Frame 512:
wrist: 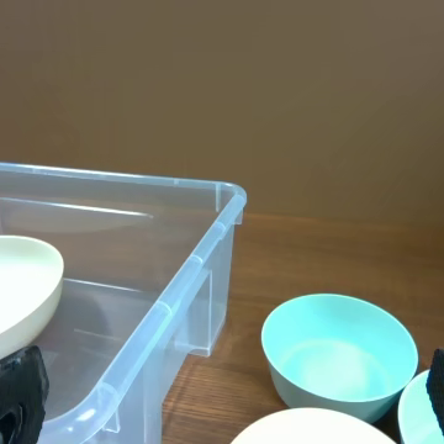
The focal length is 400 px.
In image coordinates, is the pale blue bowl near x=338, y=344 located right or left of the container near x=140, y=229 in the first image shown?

right

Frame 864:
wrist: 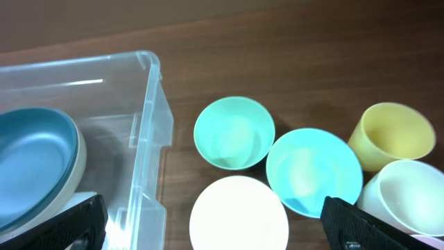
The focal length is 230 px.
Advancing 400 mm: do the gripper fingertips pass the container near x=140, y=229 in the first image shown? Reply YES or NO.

YES

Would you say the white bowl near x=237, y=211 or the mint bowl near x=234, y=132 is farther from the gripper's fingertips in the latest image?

the mint bowl

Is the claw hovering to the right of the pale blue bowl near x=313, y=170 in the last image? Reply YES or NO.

NO

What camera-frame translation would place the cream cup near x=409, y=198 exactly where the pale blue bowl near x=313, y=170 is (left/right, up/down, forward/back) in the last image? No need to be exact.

102 mm left / 25 mm up / 51 mm forward

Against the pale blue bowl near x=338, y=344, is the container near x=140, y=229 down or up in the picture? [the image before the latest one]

up

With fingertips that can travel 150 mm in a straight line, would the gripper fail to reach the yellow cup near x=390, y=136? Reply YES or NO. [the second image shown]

YES

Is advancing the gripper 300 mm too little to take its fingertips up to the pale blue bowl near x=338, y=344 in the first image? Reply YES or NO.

NO

